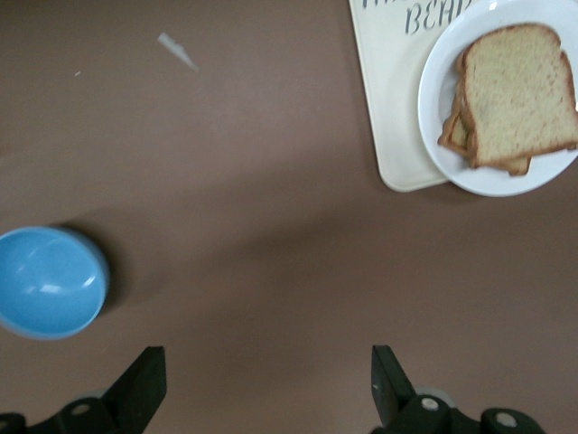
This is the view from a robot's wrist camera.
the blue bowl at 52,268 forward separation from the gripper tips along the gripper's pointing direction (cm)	26.2
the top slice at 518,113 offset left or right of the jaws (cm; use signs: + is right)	25.3
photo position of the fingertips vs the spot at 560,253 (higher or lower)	lower
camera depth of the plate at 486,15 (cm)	39.6
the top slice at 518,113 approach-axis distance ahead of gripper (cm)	22.2
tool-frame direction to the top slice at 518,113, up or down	up
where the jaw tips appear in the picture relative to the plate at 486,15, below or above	below
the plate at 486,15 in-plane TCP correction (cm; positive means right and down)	(23.2, -27.5)
